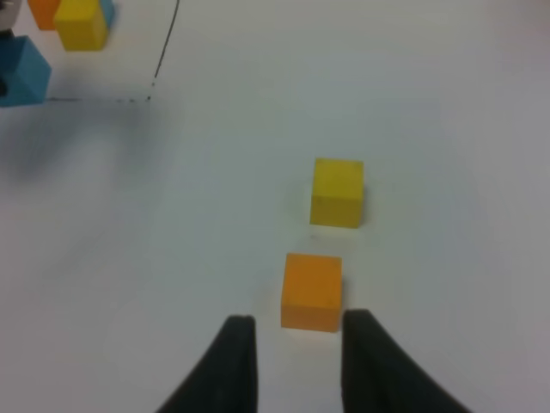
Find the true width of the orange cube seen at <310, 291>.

4cm

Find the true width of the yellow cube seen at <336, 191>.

4cm

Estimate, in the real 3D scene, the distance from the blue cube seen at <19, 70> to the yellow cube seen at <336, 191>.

25cm

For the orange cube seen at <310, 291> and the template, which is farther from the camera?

the template

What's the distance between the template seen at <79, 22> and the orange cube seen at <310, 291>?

40cm

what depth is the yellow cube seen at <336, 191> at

41cm

